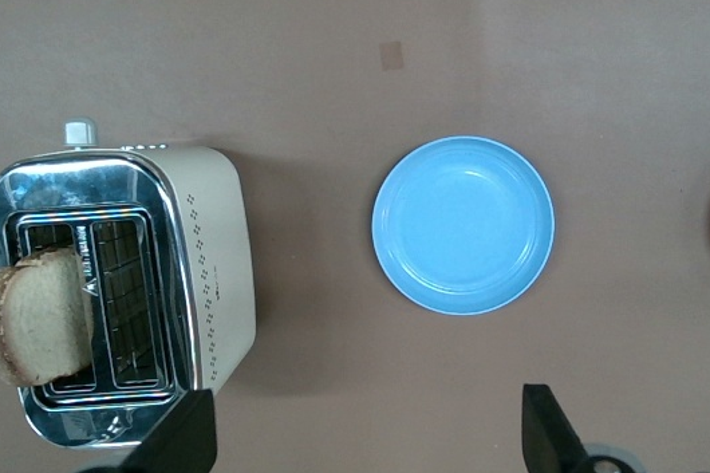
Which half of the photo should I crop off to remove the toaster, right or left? Left.
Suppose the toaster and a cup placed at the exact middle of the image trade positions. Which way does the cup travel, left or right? Left.
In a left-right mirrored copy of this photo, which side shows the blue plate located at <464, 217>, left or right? Left.
